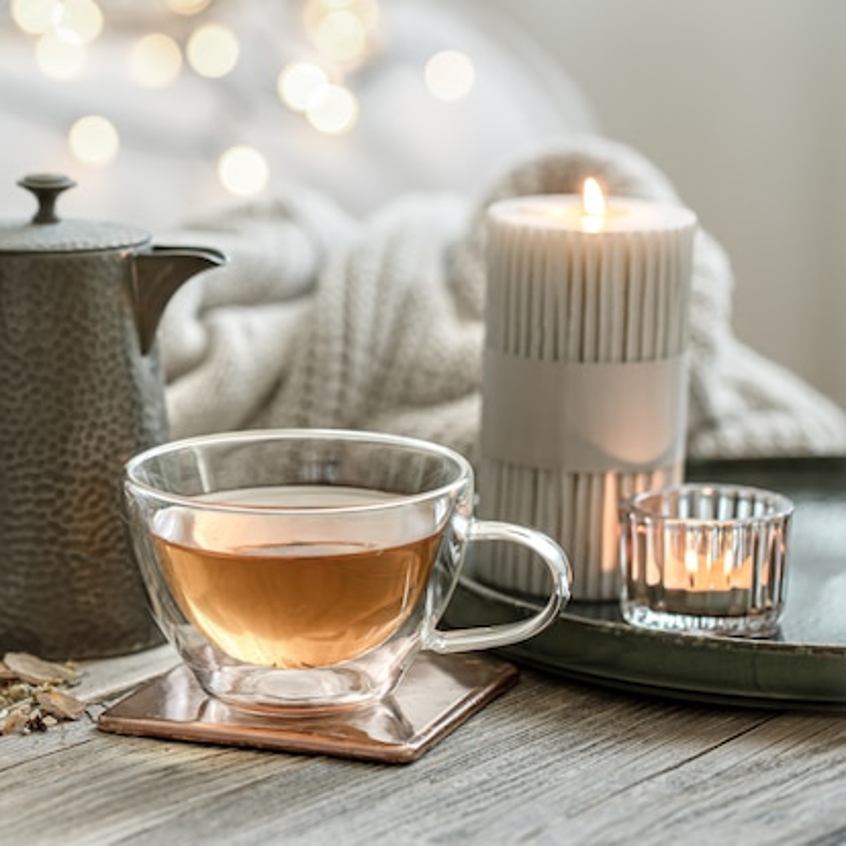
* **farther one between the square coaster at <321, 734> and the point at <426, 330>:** The point at <426, 330>.
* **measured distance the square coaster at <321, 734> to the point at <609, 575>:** 14.0 centimeters.
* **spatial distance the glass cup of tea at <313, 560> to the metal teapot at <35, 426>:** 11.8 centimeters.
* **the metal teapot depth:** 82.8 centimeters.
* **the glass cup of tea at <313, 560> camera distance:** 75.3 centimeters.
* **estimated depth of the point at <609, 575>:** 85.3 centimeters.
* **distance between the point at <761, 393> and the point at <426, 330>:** 14.6 centimeters.
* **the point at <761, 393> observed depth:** 105.0 centimeters.
